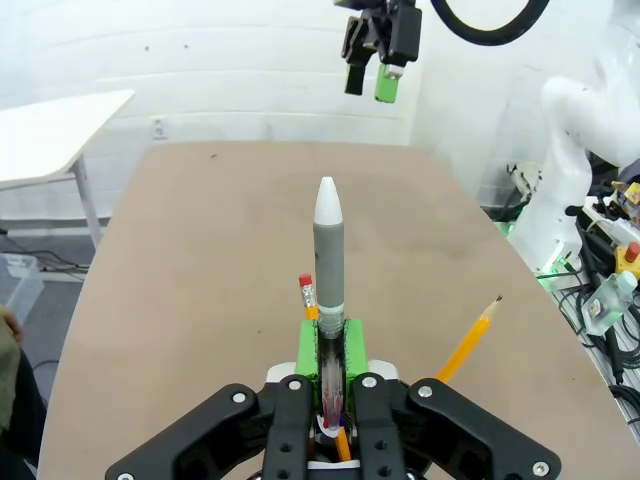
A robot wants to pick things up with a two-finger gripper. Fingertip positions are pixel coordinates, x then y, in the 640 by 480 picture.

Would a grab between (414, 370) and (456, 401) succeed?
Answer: No

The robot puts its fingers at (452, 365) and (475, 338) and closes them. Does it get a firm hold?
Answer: No

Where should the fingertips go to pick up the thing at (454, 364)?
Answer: [[445, 337], [483, 365]]

